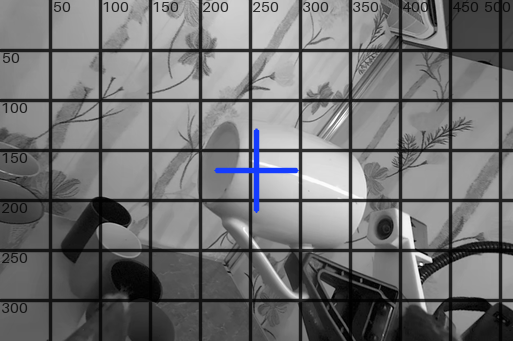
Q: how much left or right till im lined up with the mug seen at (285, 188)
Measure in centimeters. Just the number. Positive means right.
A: 1.5
